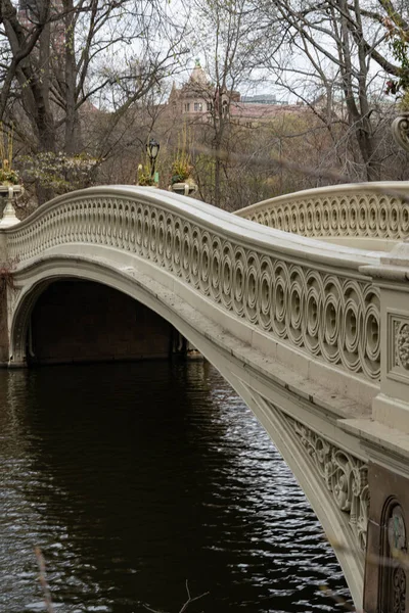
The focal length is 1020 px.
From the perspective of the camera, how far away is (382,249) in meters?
12.3

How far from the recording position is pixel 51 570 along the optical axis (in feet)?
25.9

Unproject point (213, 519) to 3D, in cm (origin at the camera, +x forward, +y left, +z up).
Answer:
(913, -8, -191)

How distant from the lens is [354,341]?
16.2ft

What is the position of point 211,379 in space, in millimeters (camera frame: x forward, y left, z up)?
(17906, -117, -1286)

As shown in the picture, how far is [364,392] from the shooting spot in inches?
188

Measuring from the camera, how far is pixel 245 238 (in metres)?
6.84

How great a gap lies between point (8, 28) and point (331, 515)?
18.3m

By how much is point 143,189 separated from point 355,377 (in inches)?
245

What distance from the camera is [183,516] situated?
9.22 metres

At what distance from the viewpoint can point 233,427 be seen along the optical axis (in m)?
13.5

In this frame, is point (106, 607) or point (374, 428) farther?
point (106, 607)

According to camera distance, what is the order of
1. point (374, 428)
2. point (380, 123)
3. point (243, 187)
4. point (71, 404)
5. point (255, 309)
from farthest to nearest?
point (243, 187) > point (380, 123) > point (71, 404) > point (255, 309) > point (374, 428)

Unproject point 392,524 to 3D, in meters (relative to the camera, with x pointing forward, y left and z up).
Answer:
(4.23, -0.78, -0.91)

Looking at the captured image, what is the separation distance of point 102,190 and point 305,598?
262 inches

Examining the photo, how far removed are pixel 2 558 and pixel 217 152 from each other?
265 inches

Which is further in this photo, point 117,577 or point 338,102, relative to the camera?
point 338,102

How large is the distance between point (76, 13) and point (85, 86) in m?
10.6

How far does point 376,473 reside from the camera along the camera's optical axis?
4301 millimetres

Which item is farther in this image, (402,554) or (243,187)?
(243,187)

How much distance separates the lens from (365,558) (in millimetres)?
4387

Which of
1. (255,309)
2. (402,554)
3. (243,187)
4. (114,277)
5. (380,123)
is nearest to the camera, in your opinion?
(402,554)

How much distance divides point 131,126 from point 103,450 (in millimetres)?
17203
